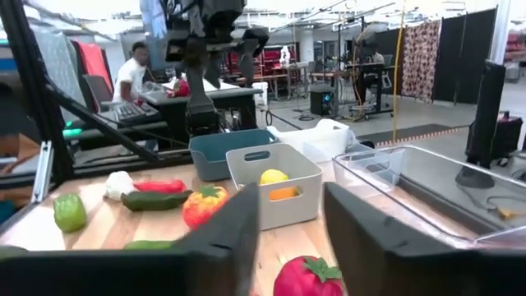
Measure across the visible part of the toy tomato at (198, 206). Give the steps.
Physical size ≈ 7.3 cm
Endpoints: (185, 221), (219, 186)
Size in the image = √((219 − 185)² + (221 − 186)²) = 49 px
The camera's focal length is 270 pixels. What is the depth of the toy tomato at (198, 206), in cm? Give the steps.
Distance from the camera = focal length × physical size / size in the image = 270 × 7.3 / 49 = 40.2 cm
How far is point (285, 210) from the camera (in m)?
0.414
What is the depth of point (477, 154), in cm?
239.2
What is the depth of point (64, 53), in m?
2.978
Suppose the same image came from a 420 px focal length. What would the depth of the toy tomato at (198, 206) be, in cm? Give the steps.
Distance from the camera = focal length × physical size / size in the image = 420 × 7.3 / 49 = 62.6 cm
